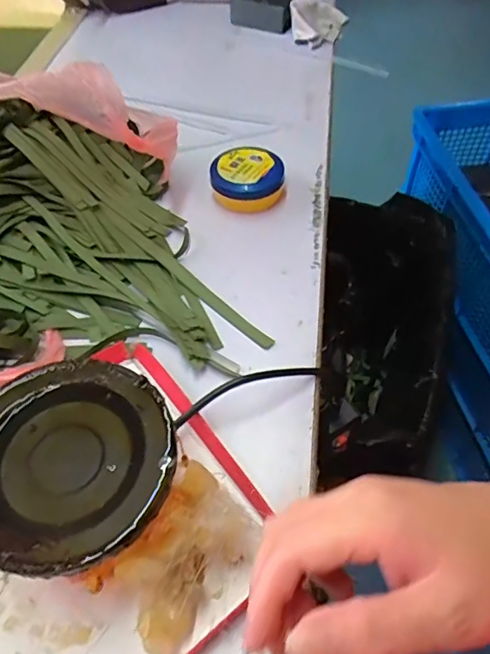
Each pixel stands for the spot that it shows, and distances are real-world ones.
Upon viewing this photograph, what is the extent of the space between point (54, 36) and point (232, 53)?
11.06 inches

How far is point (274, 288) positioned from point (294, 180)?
0.487 ft

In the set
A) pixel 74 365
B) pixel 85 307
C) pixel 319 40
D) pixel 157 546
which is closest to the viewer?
pixel 157 546

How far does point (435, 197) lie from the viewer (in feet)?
3.265

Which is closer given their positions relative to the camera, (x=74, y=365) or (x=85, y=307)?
(x=74, y=365)

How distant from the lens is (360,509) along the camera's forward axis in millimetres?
208

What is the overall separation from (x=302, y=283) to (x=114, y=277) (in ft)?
0.544

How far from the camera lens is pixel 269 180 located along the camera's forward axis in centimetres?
49.6

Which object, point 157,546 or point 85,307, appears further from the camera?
point 85,307

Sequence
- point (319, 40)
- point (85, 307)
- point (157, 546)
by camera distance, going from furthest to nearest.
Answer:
point (319, 40)
point (85, 307)
point (157, 546)

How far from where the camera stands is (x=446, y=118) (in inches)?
41.86

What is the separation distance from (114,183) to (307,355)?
27.6 centimetres

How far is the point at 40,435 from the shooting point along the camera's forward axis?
28.5cm

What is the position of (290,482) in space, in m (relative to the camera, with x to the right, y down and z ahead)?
(0.030, 0.104, 0.343)

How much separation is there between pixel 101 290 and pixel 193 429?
0.155m

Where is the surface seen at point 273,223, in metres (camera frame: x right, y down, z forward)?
(0.027, -0.099, 0.491)

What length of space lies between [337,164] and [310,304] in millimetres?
1032

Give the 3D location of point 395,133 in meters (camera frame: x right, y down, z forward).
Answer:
(0.346, -0.446, 1.182)

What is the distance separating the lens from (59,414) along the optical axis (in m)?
0.292

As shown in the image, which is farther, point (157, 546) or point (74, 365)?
point (74, 365)

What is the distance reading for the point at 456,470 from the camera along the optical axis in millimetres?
1097

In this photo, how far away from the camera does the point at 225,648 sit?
0.284 m

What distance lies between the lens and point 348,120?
121.7 centimetres
